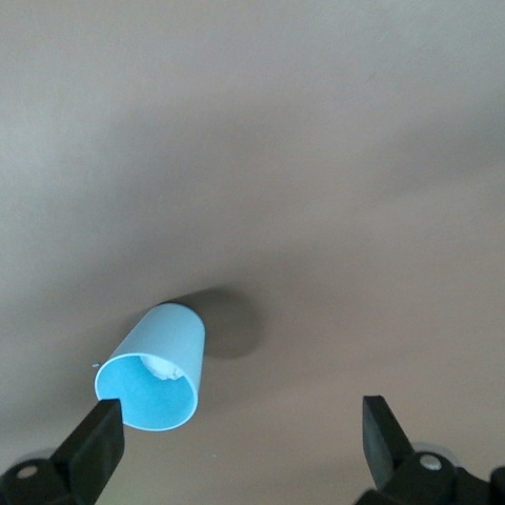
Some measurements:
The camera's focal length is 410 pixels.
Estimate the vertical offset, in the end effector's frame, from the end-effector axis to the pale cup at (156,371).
Shift 5.7 centimeters down.
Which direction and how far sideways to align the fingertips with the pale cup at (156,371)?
8.3 centimeters to the left.
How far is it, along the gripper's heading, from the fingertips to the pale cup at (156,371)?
Roughly 16.6 centimeters ahead of the tips.
